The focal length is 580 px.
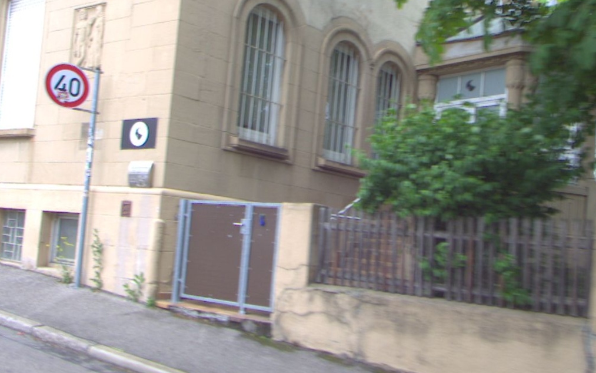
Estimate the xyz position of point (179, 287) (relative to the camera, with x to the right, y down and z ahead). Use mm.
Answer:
(-1532, 1252, 7482)

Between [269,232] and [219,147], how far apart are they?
74.5 inches

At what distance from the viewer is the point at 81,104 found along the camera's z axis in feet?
26.8

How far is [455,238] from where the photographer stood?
5458 mm

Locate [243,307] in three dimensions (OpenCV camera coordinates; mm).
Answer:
(-656, 1396, 6922)

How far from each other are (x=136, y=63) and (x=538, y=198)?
5.59 meters

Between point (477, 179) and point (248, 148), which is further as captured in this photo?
point (248, 148)

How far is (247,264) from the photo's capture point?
6936 millimetres

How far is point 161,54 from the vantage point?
7.98 m

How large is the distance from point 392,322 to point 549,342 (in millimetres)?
1457

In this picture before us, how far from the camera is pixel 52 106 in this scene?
956 centimetres

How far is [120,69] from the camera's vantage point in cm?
837

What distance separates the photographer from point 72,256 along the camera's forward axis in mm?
8574

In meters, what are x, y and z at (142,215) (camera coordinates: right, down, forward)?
(-2.05, 0.37, 7.71)

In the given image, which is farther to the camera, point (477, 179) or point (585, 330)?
point (477, 179)

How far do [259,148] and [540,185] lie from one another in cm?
446

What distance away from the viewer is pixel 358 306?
581 cm

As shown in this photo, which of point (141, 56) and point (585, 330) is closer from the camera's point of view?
point (585, 330)

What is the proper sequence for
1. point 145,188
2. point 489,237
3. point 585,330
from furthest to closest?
point 145,188 > point 489,237 > point 585,330

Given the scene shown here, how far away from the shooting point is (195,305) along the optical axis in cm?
744

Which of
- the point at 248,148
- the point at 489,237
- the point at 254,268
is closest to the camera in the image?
the point at 489,237

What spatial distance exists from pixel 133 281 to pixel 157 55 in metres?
2.93

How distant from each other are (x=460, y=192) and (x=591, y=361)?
1724mm
